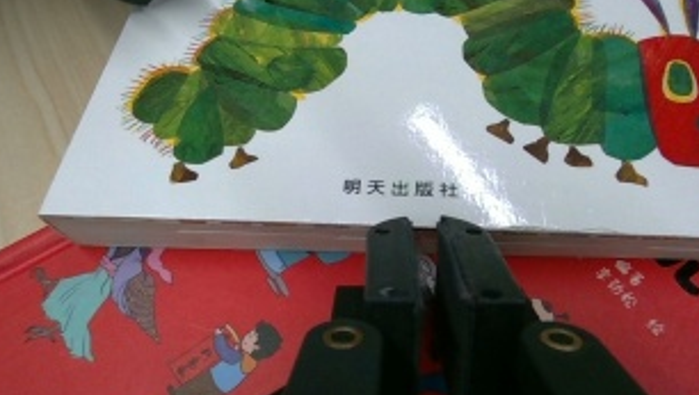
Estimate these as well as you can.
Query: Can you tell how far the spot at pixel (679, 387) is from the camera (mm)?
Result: 93 millimeters
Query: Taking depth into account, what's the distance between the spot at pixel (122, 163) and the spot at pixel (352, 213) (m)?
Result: 0.050 meters
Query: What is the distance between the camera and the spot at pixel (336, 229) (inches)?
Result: 3.8 inches
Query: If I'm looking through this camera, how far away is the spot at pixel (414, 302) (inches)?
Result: 2.6 inches
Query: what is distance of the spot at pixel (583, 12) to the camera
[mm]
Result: 123 millimeters
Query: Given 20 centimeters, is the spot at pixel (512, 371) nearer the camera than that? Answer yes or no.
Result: yes
